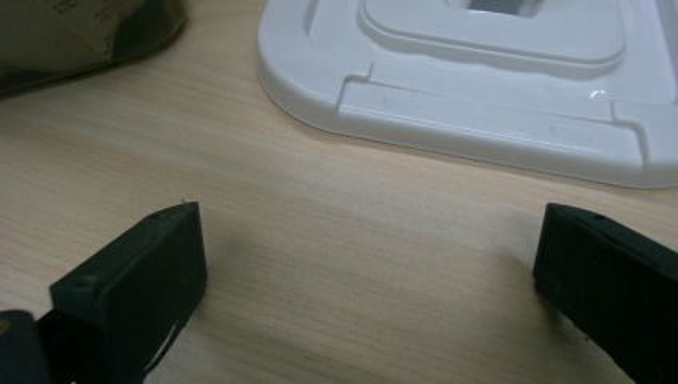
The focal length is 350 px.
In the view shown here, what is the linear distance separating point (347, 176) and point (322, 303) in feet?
0.132

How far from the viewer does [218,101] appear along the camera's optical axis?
0.127m

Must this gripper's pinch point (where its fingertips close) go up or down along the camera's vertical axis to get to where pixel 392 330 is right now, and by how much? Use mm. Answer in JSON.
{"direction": "down", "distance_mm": 30}

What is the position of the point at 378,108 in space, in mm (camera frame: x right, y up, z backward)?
(13, 28, -115)

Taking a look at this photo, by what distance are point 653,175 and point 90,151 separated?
18.4cm

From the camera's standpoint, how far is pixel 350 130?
0.118 m

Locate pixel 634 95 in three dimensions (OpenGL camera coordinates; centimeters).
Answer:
(10.8, 3.5, -12.6)

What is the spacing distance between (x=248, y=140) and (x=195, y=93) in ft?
0.100

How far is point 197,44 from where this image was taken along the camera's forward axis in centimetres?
14.1

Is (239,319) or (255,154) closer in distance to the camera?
(239,319)

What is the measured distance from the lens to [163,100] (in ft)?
0.419

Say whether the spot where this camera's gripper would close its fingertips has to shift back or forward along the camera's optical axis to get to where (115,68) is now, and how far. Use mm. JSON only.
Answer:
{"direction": "forward", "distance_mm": 23}

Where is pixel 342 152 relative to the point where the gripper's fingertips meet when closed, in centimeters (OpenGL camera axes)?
(-0.7, 2.0, -0.4)

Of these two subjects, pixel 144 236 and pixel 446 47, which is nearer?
pixel 144 236

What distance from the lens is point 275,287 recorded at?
96 millimetres

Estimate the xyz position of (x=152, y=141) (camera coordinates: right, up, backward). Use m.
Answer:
(-0.064, 0.017, -0.119)

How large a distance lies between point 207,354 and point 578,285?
0.088 meters

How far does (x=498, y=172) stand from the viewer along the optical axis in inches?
4.45

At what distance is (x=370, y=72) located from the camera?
121 mm

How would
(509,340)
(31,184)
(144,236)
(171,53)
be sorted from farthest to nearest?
1. (171,53)
2. (31,184)
3. (509,340)
4. (144,236)

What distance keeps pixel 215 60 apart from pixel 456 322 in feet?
0.414

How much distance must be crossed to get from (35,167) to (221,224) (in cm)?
6.8

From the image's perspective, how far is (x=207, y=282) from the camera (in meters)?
0.093

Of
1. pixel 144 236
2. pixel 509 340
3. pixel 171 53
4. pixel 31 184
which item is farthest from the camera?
pixel 171 53

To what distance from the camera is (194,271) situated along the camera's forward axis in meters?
0.076

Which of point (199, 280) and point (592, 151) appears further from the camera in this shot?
point (592, 151)

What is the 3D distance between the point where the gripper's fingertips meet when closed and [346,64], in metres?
0.052
